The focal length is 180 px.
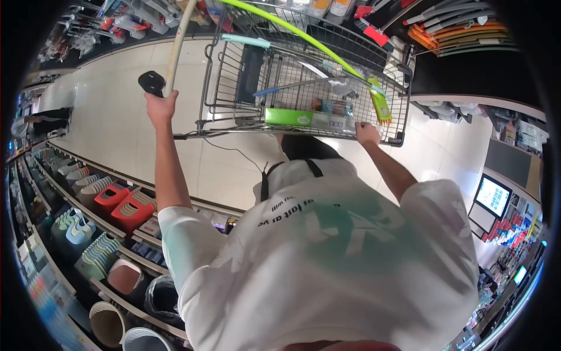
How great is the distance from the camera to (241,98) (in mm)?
606

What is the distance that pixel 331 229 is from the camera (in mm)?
248

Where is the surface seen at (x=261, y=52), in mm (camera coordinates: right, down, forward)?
(-79, -549, 607)

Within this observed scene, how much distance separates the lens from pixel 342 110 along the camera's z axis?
0.804 meters

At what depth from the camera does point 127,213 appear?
106.0 cm

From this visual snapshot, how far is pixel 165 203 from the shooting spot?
0.984 feet

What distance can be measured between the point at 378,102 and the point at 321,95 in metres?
0.300

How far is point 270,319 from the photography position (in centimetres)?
17.0

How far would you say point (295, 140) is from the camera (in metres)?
0.784

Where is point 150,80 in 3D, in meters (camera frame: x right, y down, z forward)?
(-0.354, -0.283, 0.334)

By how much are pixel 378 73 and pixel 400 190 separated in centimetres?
68.9

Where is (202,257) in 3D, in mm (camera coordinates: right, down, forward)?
(-131, 126, 267)

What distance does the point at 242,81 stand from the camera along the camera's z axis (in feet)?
1.882

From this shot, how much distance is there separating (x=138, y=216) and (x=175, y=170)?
3.967ft

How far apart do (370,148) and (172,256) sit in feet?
1.959

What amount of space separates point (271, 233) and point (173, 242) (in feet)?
0.586

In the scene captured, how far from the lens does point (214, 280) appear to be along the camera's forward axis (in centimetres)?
24.1
